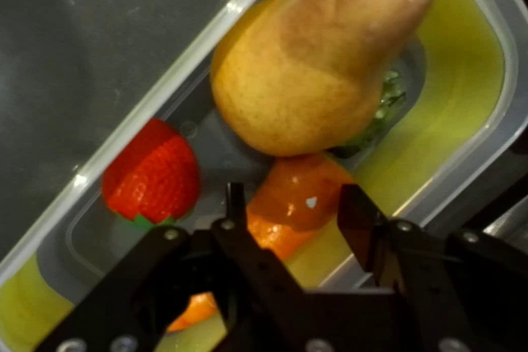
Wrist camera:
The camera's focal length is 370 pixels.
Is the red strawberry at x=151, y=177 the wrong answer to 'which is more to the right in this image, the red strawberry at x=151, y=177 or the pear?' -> Yes.
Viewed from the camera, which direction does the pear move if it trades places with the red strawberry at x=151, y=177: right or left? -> Left.
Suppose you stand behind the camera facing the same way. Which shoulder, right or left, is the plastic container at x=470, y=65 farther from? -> Left.
